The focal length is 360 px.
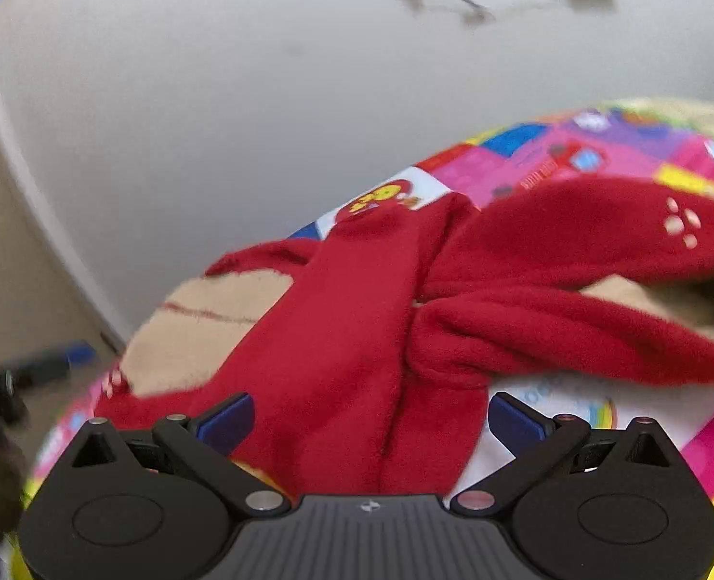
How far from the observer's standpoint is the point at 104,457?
6.9cm

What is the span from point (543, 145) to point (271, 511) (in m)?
0.499

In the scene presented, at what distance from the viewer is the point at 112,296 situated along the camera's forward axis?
1.304 metres

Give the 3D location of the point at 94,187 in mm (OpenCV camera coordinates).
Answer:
(-950, -390, 1005)

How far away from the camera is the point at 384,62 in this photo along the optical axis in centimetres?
71.9

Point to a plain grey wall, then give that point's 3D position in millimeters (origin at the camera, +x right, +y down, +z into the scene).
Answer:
(221, 105), at (-364, -498, 824)

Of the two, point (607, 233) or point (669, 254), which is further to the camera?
point (607, 233)

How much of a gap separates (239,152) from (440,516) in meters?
1.005

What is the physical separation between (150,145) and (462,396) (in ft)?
3.681

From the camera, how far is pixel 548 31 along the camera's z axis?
582 mm

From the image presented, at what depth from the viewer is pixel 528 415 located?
0.096m

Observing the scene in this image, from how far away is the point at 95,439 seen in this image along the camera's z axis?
68 millimetres

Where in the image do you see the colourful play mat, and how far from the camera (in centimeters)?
(535, 153), 40.3 centimeters

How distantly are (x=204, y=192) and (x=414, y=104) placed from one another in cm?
64.2

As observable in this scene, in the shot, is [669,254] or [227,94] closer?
[669,254]

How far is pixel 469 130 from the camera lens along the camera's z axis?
0.779m

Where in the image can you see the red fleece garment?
(366, 332)

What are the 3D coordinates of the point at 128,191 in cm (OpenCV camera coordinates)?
(-77.2, -34.4, 100.3)

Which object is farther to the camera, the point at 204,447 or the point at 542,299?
the point at 542,299

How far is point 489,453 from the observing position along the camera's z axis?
0.493ft
